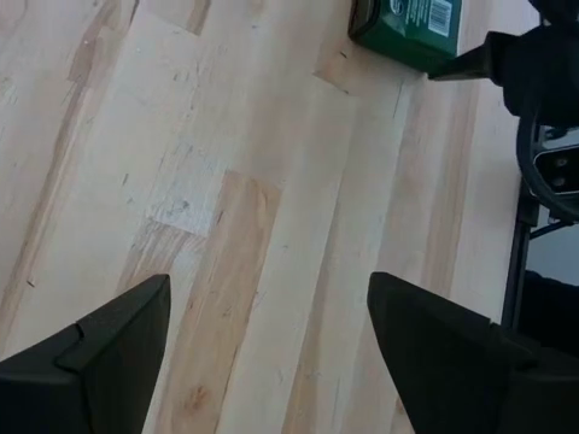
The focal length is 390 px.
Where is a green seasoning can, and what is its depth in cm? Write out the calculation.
Position in the image: (405, 29)
Endpoints: (350, 36), (457, 36)
Size in pixels = 457 - 350 = 107 px
Physical size ≈ 8.5 cm
Distance from the camera = focal length * physical size / size in pixels = 390 * 8.5 / 107 = 31.0 cm
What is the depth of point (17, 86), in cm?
22.3
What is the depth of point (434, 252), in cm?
31.7
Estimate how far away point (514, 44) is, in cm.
20.5
